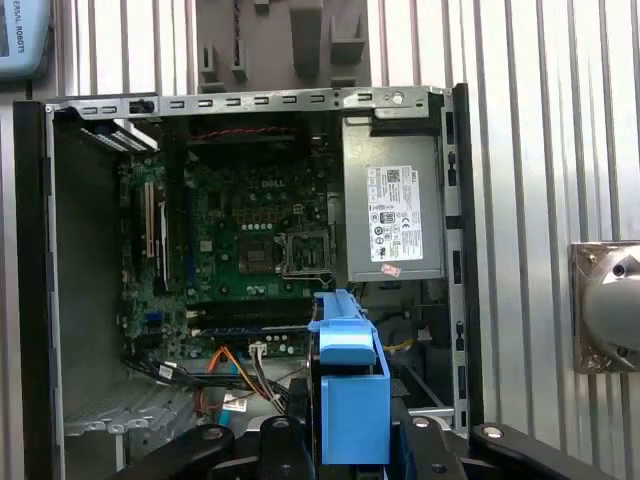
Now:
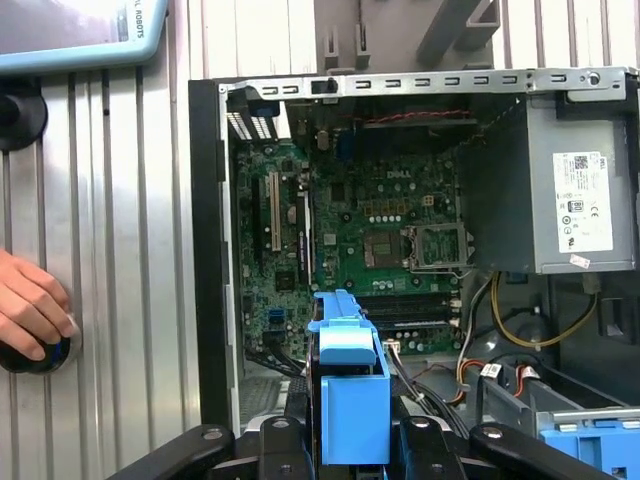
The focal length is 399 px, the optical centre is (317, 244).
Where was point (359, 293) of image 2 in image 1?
[235, 297]
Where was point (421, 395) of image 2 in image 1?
[276, 395]
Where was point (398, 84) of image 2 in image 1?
[210, 104]
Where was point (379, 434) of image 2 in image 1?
moved
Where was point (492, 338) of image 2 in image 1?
hidden
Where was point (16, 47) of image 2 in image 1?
out of view
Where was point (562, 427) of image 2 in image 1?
hidden
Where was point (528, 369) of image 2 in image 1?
hidden
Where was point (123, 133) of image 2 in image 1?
hidden
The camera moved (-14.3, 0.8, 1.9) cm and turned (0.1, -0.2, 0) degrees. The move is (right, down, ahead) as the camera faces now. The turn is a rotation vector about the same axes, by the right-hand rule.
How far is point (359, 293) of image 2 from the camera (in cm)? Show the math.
In image 1: (235, 297)
Lens distortion: small
Corrected for the turn = (235, 297) rotated by (-0.1, 0.2, 0) degrees = (236, 298)
Parallax in x = 236 − 359 = -123 px
Pixels from centre = 236 − 317 = -81 px
Depth = (focal length × move right − pixels from centre × move ahead) ÷ parallax = (399 × (-14.3) − (-81) × 1.9) ÷ (-123) = (-5705.7 − (-153.9)) ÷ (-123) = -5551.8 ÷ (-123) = 45.1 cm
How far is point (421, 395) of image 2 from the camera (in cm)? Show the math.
In image 1: (276, 395)
Lens distortion: small
Corrected for the turn = (276, 395) rotated by (-0.1, 0.2, 0) degrees = (277, 396)
Parallax in x = 277 − 421 = -144 px
Pixels from centre = 277 − 317 = -40 px
Depth = (focal length × move right − pixels from centre × move ahead) ÷ parallax = (399 × (-14.3) − (-40) × 1.9) ÷ (-144) = (-5705.7 − (-76)) ÷ (-144) = -5629.7 ÷ (-144) = 39.1 cm
